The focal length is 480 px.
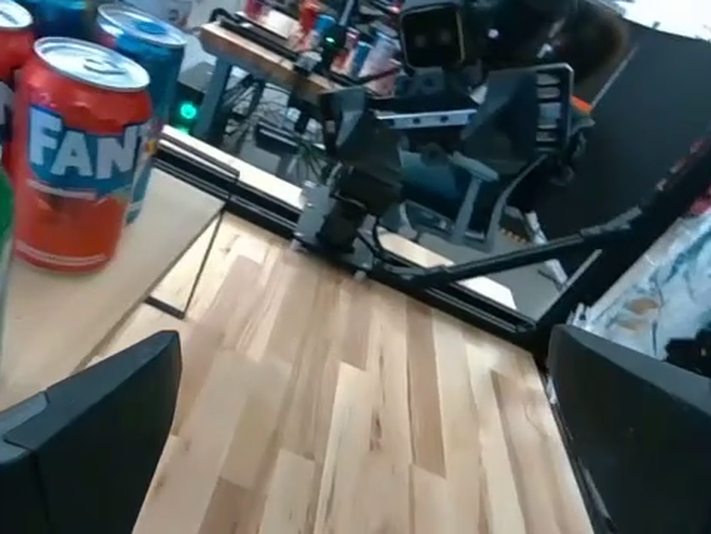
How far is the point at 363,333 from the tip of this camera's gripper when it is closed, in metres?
0.526

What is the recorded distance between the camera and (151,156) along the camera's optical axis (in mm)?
329

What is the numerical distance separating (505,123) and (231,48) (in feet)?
5.020

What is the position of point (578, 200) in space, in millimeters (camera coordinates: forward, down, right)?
(3489, -460, 1549)

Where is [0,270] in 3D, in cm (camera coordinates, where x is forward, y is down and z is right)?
(15.4, 0.1, -12.2)

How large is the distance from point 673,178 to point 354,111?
510mm

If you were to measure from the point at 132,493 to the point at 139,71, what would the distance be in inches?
9.34

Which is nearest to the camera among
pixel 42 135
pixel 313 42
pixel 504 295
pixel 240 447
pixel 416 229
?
pixel 42 135

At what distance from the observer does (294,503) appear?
397mm

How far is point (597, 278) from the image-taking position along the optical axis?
2.376 feet

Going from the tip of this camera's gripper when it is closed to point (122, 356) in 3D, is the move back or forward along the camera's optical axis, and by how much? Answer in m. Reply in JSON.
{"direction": "back", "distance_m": 0.024}

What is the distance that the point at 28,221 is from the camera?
24.5cm

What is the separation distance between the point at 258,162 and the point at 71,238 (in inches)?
97.68

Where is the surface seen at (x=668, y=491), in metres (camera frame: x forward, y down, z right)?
(0.077, 0.034, 0.048)

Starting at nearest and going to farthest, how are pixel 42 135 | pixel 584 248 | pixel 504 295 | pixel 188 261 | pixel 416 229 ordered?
pixel 42 135 → pixel 188 261 → pixel 584 248 → pixel 504 295 → pixel 416 229

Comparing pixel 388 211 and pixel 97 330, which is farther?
pixel 388 211

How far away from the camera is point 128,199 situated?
276 millimetres

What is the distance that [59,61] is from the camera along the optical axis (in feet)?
0.711

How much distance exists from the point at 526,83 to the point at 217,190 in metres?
0.525

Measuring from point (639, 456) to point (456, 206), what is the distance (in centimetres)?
216.8

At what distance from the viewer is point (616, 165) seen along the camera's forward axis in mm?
3370

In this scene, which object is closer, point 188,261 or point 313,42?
point 188,261

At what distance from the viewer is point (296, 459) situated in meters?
0.432

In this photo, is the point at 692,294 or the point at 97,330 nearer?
the point at 97,330

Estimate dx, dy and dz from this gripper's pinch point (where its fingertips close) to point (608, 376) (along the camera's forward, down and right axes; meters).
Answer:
(-0.021, -0.001, 0.044)

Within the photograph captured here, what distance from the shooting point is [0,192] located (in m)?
0.146

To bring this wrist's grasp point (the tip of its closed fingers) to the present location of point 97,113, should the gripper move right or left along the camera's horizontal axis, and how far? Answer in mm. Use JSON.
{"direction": "left", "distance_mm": 126}
